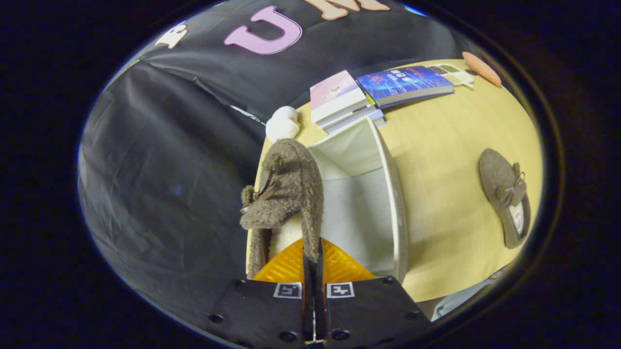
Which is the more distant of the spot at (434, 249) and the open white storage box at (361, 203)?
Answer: The open white storage box at (361, 203) is farther.
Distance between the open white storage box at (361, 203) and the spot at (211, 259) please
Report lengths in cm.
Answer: They're about 68.4 centimetres apart.
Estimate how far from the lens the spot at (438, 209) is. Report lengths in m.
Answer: Estimated at 0.232 metres.
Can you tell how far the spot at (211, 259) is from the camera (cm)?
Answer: Its depth is about 51.6 centimetres.
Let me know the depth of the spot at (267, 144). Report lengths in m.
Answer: That's 0.721 metres.
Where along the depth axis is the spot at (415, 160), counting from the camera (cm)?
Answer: It's 29.6 centimetres away.
